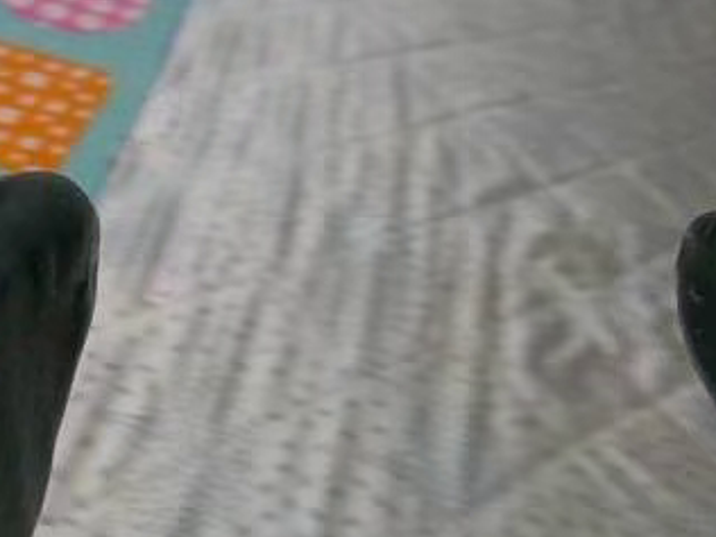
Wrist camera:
Question: The point at (270, 447) or the point at (384, 166), farther from camera?
Answer: point at (384, 166)

Question: The point at (522, 270) or the point at (189, 447), farther from camera?
Answer: point at (522, 270)

Question: The point at (302, 171) or the point at (635, 26), farther from camera?
Answer: point at (635, 26)

Question: Please tell me the depth of the point at (386, 50) as seen from the camera. (in inches) Just the number.
Answer: 32.5

